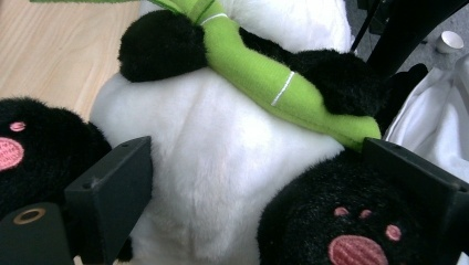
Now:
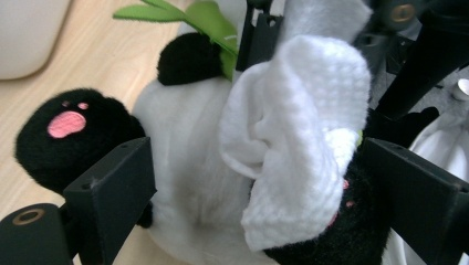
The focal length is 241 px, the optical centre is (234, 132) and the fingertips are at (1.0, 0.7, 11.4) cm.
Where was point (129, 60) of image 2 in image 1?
[81, 51]
